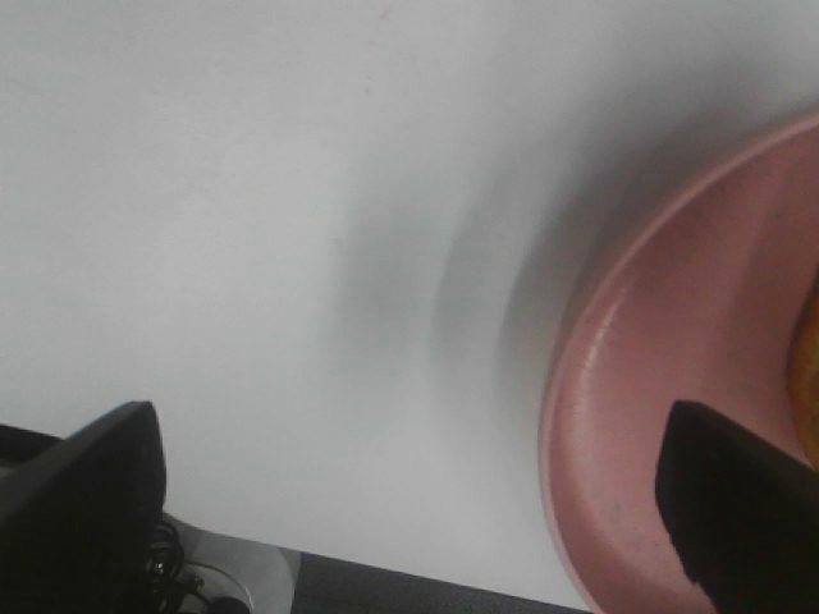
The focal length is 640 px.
Figure out the distance from the fingertips to the pink plate @ (627,397). Reply in plain English.
Measured at the fingertips, my distance to the pink plate @ (627,397) is 12.6 centimeters.

Figure out the distance from the fingertips to the burger @ (810,384). Reply in plain English.
Measured at the fingertips, my distance to the burger @ (810,384) is 16.1 centimeters.

